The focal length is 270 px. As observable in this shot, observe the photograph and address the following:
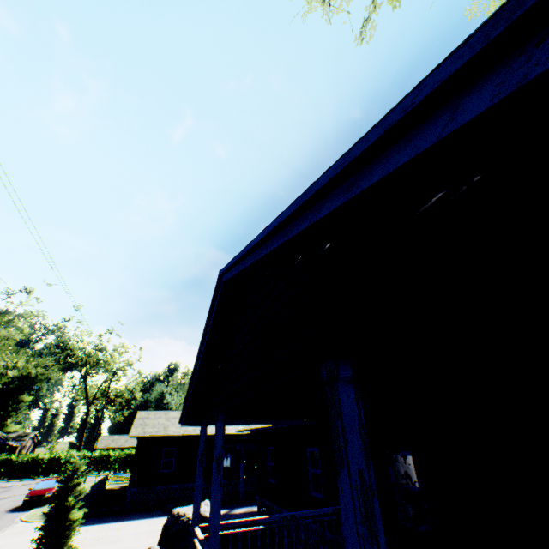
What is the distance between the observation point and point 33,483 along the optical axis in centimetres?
3484

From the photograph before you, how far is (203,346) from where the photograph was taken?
21.0ft

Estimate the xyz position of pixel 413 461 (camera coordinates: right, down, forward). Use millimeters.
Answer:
(3541, 4739, 6973)

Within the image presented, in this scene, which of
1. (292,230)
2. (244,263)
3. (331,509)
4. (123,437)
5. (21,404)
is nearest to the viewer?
(292,230)

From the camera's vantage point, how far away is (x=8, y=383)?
230ft

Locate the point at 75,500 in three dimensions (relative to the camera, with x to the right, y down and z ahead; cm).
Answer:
(-620, 703, 854)

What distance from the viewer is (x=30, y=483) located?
115 ft

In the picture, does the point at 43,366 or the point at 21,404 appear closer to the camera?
the point at 21,404

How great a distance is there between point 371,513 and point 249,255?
2.63 metres

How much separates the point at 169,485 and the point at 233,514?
24.1 ft

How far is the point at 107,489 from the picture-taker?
28250 mm

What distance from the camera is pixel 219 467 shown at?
577 centimetres

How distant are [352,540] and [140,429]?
1034 inches

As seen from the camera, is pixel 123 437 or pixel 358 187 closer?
pixel 358 187

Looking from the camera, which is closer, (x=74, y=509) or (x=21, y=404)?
(x=74, y=509)

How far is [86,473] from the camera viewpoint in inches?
365

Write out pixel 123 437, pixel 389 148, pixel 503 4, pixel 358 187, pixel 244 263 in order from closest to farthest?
pixel 503 4 → pixel 389 148 → pixel 358 187 → pixel 244 263 → pixel 123 437

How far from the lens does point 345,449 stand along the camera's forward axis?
1.98 metres

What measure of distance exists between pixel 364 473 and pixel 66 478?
36.0 feet

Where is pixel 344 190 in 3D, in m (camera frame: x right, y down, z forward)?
(0.39, -0.47, 1.54)

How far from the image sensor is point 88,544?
41.8 ft

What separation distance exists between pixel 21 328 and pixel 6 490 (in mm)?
57556

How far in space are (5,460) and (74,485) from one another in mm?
51615
